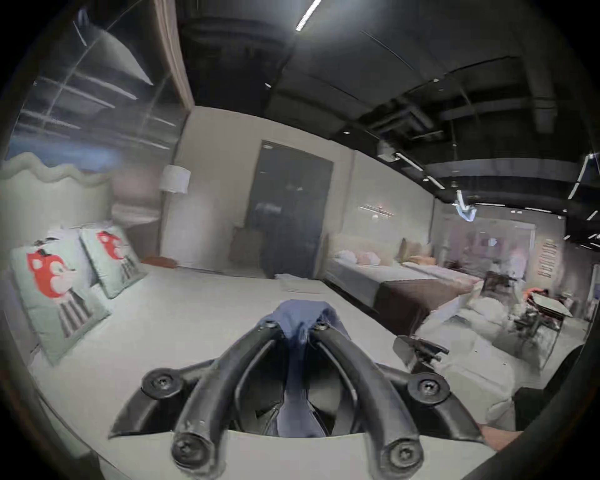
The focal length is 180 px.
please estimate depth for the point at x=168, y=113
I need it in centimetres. Around 148.1 centimetres.
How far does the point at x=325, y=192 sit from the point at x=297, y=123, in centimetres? That's roughly 138.0 centimetres.
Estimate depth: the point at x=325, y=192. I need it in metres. 3.255 metres.
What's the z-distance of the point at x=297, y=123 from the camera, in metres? About 2.728 metres from the camera.
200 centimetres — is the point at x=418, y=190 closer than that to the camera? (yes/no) No.
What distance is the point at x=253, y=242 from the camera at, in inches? Approximately 80.6 inches.
